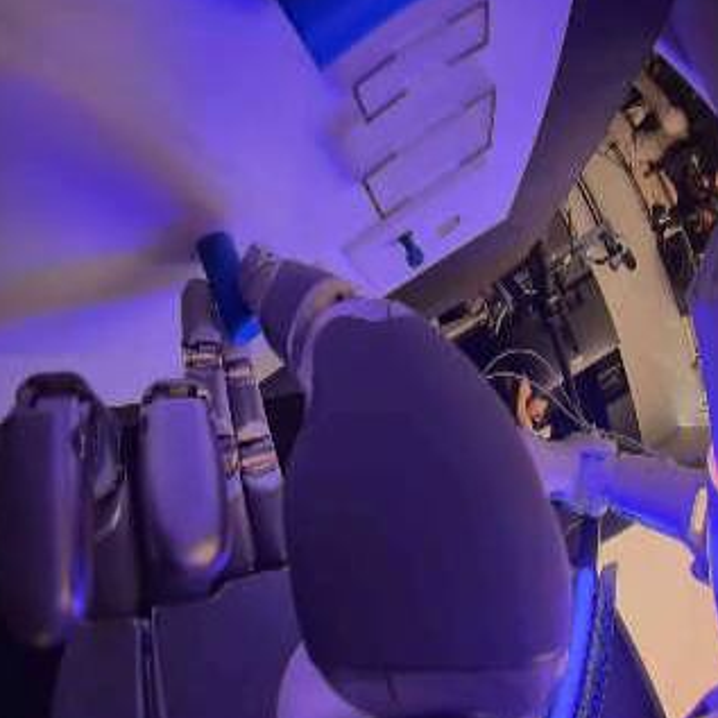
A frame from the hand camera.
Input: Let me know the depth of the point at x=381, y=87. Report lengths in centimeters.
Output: 10.5 cm
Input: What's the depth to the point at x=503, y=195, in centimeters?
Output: 26.8 cm
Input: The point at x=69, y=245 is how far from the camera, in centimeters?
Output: 7.5 cm
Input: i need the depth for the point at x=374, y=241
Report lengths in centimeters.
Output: 21.6 cm
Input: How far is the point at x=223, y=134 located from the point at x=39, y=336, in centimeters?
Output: 11.8 cm
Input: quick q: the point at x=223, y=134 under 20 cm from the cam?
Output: yes
